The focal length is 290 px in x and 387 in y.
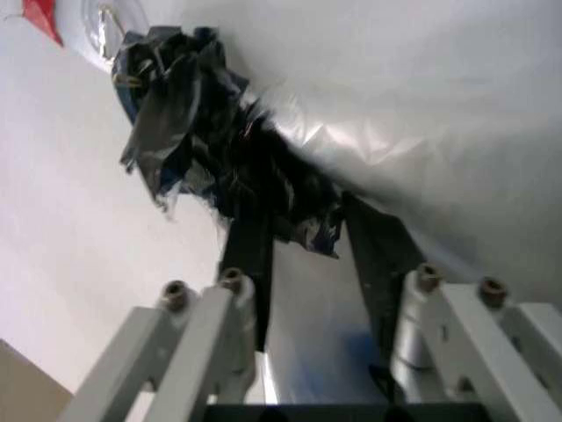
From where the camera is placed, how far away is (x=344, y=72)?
111 mm

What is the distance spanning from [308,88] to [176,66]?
0.053 meters

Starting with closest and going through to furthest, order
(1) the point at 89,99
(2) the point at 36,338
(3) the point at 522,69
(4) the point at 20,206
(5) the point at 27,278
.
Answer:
(3) the point at 522,69
(1) the point at 89,99
(4) the point at 20,206
(5) the point at 27,278
(2) the point at 36,338

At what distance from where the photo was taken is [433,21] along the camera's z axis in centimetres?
9.3

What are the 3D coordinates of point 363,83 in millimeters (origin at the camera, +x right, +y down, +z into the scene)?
(33, -38, 109)

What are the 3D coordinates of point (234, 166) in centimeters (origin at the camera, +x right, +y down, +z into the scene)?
(-1.8, -1.5, 12.0)

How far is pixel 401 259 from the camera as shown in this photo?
0.315 feet

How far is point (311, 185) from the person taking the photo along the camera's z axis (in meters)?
0.124

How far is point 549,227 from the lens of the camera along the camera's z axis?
0.100m

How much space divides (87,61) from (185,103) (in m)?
0.094

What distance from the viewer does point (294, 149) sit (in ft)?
0.390

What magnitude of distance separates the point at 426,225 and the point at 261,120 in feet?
0.250

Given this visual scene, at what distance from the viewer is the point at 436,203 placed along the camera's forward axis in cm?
11.3

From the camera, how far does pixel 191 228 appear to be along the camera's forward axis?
19.8 cm

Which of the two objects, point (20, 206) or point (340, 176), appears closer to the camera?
point (340, 176)

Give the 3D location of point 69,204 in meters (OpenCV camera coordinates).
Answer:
(-0.181, -0.006, 0.247)

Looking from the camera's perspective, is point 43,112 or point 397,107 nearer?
point 397,107

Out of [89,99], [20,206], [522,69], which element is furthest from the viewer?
[20,206]

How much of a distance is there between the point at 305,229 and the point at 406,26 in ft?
0.222

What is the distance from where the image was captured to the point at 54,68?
0.572 ft

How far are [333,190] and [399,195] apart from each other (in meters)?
0.027

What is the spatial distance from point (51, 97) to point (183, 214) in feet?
0.342

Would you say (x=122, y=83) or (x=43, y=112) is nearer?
(x=122, y=83)
